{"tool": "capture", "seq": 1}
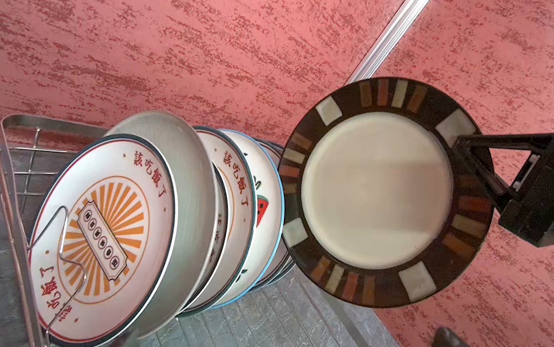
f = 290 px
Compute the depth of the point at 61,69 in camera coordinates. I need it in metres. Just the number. 0.406
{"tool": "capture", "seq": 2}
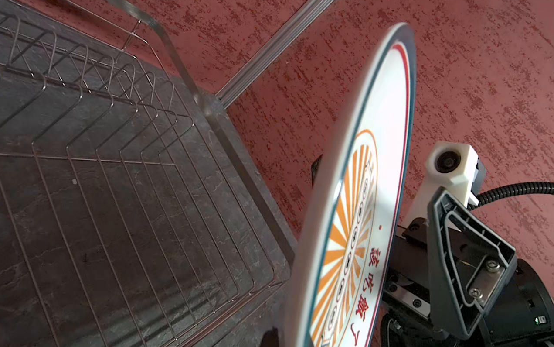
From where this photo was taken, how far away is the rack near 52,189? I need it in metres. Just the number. 0.295
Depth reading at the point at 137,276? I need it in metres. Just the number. 0.312
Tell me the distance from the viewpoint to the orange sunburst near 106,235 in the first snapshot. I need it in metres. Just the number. 0.283
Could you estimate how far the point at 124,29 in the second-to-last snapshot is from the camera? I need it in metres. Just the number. 0.412
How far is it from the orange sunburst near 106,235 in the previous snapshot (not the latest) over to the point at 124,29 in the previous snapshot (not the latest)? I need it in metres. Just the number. 0.276
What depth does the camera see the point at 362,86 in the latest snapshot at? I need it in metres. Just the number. 0.084
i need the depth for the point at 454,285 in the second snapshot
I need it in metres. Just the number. 0.163
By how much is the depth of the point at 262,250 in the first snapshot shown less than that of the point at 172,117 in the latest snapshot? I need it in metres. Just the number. 0.242
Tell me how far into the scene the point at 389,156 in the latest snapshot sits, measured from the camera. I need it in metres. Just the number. 0.185
